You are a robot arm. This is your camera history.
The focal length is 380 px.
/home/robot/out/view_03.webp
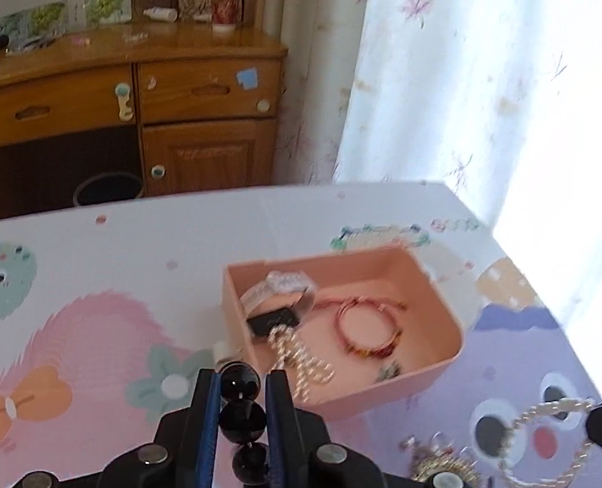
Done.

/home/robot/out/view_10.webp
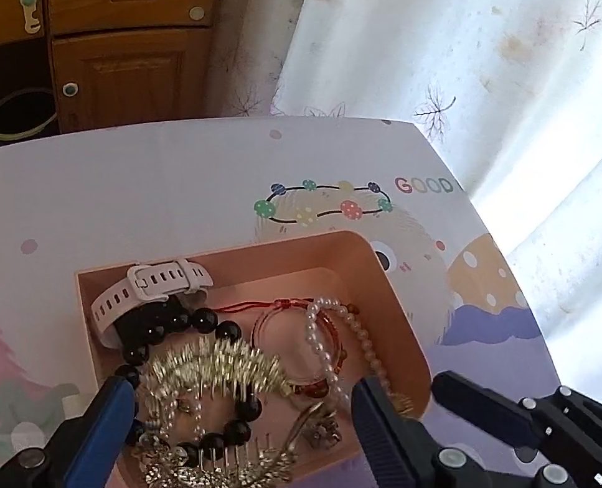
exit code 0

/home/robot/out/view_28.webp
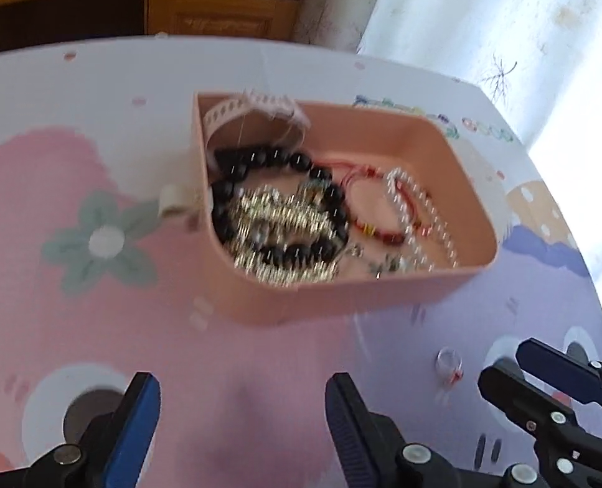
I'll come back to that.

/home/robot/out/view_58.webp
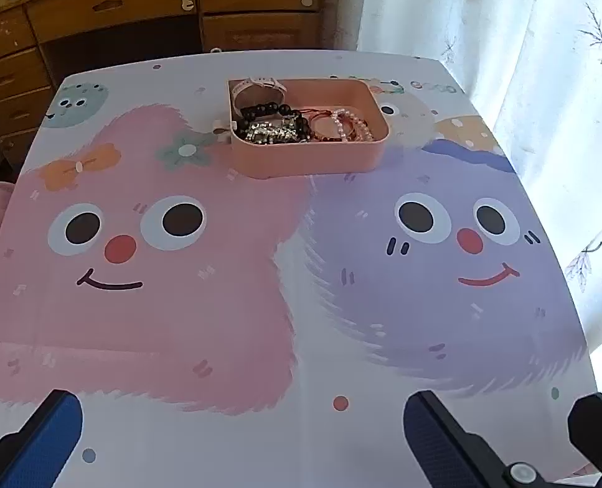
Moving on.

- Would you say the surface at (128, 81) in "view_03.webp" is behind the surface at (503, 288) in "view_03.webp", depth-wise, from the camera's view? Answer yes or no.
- Yes
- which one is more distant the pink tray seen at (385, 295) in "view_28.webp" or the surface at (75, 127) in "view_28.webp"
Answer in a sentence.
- Of the two, the pink tray seen at (385, 295) in "view_28.webp" and the surface at (75, 127) in "view_28.webp", the farther is the surface at (75, 127) in "view_28.webp".
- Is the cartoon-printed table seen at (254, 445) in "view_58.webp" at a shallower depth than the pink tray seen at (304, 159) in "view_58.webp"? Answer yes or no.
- Yes
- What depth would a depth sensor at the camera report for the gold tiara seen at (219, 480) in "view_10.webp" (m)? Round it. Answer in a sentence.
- The scene depth at the gold tiara seen at (219, 480) in "view_10.webp" is 0.15 m.
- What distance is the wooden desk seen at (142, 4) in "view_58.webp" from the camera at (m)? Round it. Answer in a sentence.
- Along the camera's viewing axis, the wooden desk seen at (142, 4) in "view_58.webp" is 0.84 m out.
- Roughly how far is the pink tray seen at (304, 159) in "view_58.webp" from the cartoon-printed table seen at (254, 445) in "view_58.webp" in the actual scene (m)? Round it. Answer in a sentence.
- The cartoon-printed table seen at (254, 445) in "view_58.webp" lies at a distance from the pink tray seen at (304, 159) in "view_58.webp" of about 0.29 m.
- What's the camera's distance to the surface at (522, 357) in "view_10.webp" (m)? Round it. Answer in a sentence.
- Seen from the camera, the surface at (522, 357) in "view_10.webp" lies at a depth of 0.31 m.
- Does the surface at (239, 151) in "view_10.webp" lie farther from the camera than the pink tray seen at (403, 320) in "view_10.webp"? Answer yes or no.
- Yes
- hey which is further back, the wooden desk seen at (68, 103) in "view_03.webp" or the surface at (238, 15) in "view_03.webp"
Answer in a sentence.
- Comparing how far the wooden desk seen at (68, 103) in "view_03.webp" and the surface at (238, 15) in "view_03.webp" are from the camera, the farther is the surface at (238, 15) in "view_03.webp".
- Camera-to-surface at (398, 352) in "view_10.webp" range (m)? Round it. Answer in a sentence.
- From the lens, the surface at (398, 352) in "view_10.webp" is about 0.23 m away.
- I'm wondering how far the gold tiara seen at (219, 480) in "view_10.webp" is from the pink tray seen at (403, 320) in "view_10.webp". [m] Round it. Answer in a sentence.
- The gold tiara seen at (219, 480) in "view_10.webp" lies at a distance from the pink tray seen at (403, 320) in "view_10.webp" of about 0.14 m.
